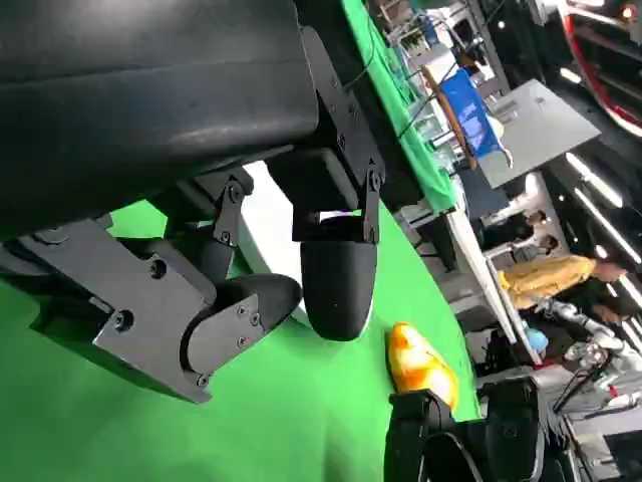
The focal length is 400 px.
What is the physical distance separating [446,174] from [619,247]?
5.087 m

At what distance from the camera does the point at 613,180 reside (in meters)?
5.074

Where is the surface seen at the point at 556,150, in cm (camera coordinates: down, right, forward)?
(-30.1, 74.4, 127.0)

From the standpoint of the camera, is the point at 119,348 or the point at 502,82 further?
the point at 502,82

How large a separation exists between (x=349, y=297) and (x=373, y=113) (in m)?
0.883

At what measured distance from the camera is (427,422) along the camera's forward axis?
223 mm

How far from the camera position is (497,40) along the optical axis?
541.9cm

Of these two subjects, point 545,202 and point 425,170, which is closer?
point 425,170

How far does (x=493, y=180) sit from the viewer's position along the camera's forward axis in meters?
1.348

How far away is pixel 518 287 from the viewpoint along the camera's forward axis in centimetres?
268.7

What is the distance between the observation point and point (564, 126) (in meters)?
1.326

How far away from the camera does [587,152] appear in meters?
5.311

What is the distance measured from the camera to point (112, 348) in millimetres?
78

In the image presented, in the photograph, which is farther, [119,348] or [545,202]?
[545,202]

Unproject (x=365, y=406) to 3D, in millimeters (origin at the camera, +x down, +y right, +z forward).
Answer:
(134, 32, 322)

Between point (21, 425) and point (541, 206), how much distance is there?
5.690 metres

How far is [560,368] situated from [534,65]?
4.730m
